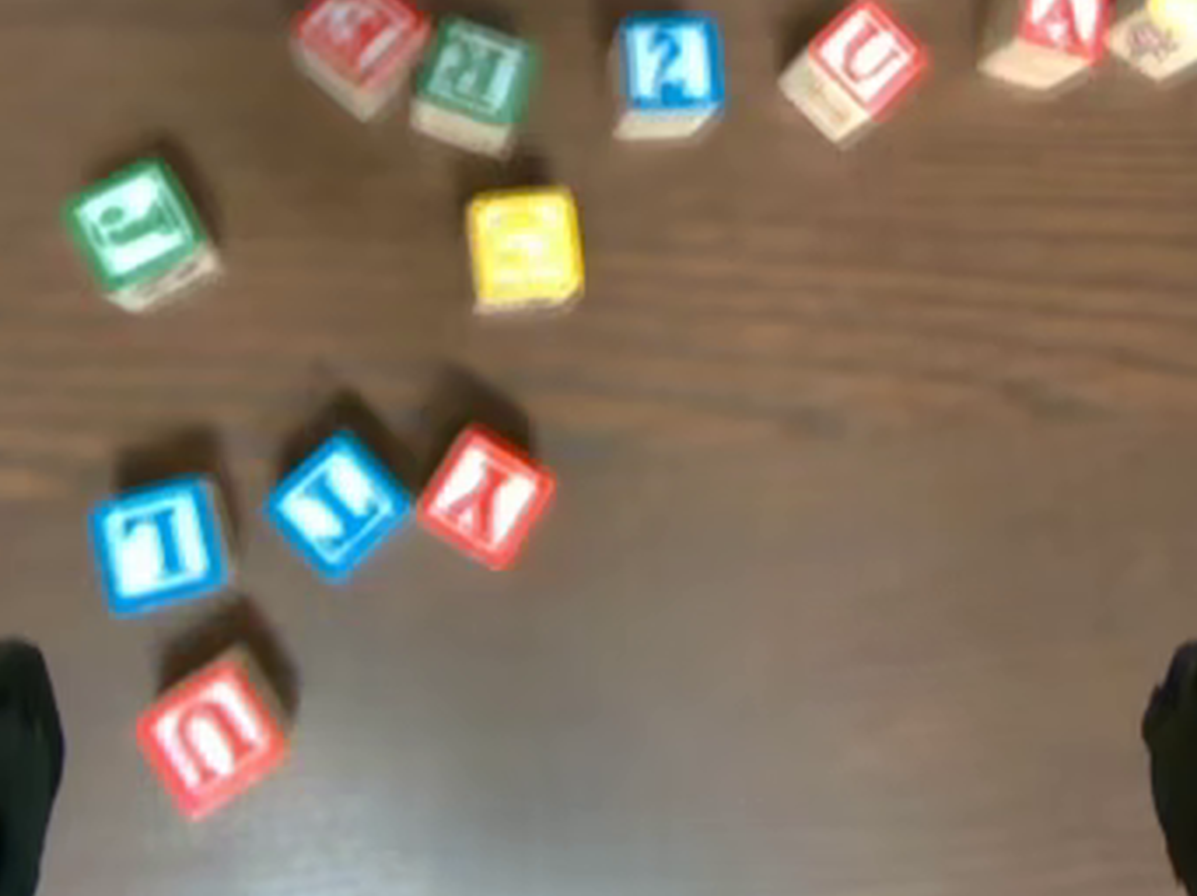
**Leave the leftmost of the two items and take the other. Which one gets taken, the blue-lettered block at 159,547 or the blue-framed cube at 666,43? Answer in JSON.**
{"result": "the blue-framed cube"}

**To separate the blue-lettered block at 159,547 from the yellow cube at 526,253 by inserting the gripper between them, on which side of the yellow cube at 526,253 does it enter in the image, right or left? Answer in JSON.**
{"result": "left"}

